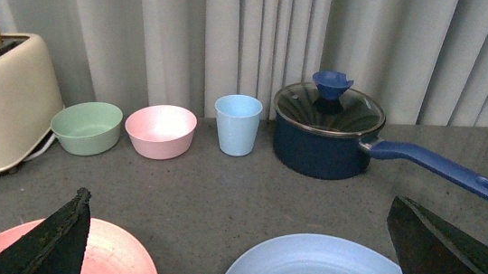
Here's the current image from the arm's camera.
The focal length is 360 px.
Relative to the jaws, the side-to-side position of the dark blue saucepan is 6.9in to the right.
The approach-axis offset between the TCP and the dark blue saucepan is 13.5in.
